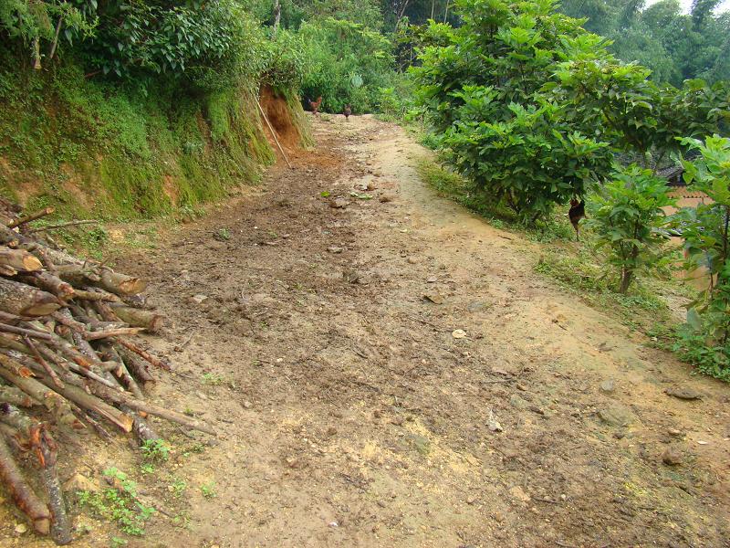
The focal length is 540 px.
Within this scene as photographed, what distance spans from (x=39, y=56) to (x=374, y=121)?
1422 cm

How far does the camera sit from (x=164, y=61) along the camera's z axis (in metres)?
6.71

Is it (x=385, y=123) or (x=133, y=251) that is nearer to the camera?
(x=133, y=251)

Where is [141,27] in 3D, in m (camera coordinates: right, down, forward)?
(-2.63, -2.90, 6.40)

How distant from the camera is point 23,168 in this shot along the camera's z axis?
5.23 m

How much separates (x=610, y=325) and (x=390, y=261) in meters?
2.58

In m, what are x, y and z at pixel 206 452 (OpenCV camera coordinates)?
(-0.92, 1.03, 3.14)

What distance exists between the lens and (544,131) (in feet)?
23.4

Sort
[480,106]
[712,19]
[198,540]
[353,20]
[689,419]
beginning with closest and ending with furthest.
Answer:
[198,540]
[689,419]
[480,106]
[353,20]
[712,19]

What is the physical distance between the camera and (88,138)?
19.5 feet

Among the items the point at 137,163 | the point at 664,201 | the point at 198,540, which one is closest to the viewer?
the point at 198,540

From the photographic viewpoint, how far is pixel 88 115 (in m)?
5.98

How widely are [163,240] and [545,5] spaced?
649cm

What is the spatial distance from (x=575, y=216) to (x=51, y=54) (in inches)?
261

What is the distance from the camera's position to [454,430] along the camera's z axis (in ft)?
12.7

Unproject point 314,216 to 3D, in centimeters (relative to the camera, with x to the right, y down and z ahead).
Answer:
(-76, -86, 814)

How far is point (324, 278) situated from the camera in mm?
6051

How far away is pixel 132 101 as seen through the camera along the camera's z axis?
667 centimetres

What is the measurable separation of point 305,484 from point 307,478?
0.06 metres

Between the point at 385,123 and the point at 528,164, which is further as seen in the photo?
the point at 385,123

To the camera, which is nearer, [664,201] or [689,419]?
[689,419]

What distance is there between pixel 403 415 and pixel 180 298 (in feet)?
7.86

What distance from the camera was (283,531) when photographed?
110 inches
